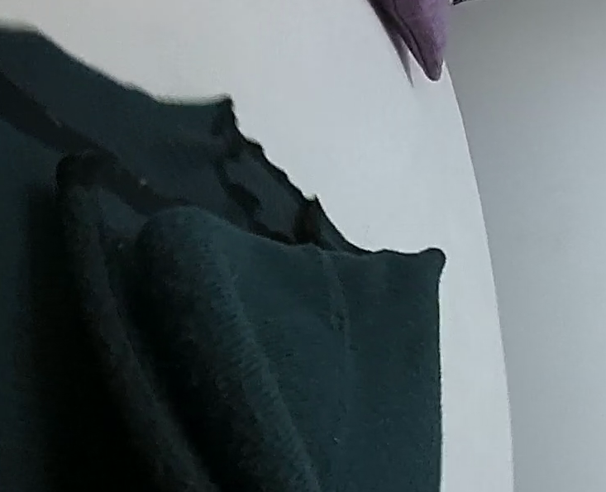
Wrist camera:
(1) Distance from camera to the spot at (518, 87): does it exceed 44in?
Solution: yes
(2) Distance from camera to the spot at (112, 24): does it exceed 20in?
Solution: no
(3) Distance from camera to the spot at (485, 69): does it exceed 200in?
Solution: no
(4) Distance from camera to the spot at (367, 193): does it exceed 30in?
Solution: no
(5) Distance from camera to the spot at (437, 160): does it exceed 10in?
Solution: yes
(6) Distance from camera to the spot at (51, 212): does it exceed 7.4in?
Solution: no
